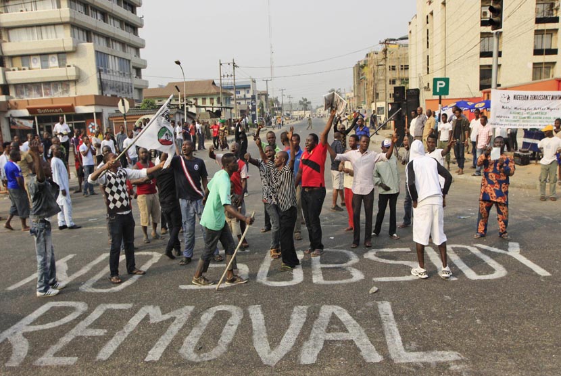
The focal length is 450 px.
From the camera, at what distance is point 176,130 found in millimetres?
23203

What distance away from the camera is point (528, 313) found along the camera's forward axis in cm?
482

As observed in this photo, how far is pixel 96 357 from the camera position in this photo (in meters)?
4.26

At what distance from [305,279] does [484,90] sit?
23.3 m

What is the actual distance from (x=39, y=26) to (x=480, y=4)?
43848 mm

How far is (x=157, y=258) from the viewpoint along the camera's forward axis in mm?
7379

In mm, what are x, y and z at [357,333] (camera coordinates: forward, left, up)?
(4543, -777, -1463)

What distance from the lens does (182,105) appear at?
4338 cm

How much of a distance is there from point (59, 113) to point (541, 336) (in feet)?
158

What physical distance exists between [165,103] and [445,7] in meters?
48.0

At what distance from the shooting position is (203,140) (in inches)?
1121

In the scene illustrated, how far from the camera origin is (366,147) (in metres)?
7.35

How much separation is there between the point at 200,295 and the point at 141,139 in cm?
245

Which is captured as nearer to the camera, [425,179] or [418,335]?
[418,335]

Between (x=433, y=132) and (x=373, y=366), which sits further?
(x=433, y=132)

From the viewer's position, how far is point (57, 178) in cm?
959

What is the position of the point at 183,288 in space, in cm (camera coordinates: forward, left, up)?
(597, 128, -133)

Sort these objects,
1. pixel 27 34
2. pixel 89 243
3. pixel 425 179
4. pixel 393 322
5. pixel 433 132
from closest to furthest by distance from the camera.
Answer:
pixel 393 322
pixel 425 179
pixel 89 243
pixel 433 132
pixel 27 34

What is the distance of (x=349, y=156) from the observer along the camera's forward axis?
7.45 meters

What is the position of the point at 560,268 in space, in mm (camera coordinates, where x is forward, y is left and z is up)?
(6113, -3788, -1092)

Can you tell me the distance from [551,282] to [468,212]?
413 cm

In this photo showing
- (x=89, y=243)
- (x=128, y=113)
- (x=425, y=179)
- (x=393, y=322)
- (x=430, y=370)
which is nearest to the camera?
(x=430, y=370)
